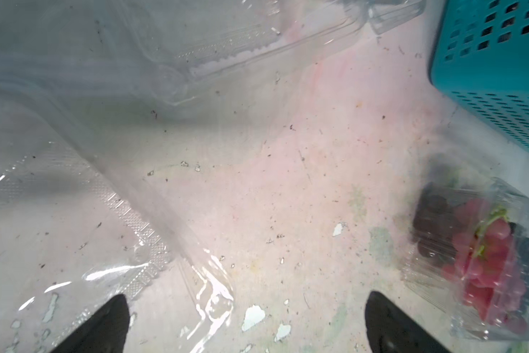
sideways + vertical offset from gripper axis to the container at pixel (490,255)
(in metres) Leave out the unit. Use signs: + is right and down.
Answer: 0.225, 0.086
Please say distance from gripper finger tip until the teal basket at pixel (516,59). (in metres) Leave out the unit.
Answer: 0.245
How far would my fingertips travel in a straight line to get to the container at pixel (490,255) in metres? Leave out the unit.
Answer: 0.261
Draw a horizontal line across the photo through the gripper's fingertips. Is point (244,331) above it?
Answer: no
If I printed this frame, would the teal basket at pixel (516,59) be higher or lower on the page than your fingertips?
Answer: higher
